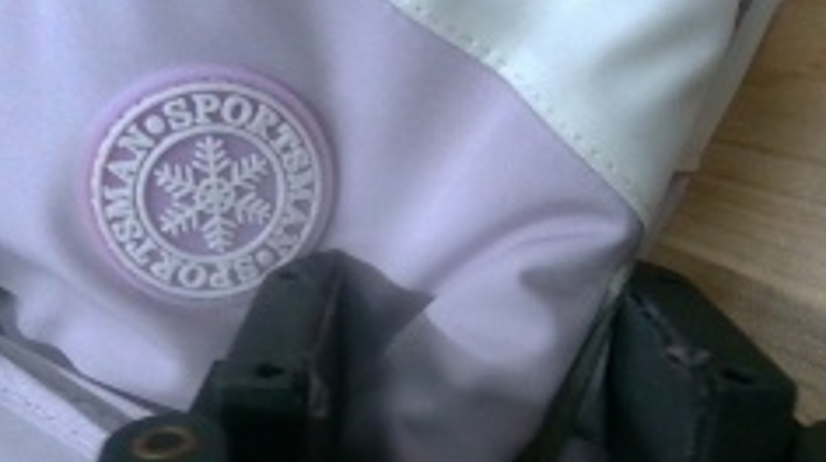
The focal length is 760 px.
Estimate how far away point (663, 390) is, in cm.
7.7
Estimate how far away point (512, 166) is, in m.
0.087
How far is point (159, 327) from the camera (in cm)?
10.1
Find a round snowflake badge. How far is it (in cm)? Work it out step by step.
Pixel: (211, 187)
Endpoints: (106, 243), (309, 133)
Span in the image = sqrt((309 - 106)^2 + (243 - 133)^2) = 231 px
True span: about 3.0 cm
Depth = focal length * true span / span in the image = 760 * 3.0 / 231 = 9.9 cm
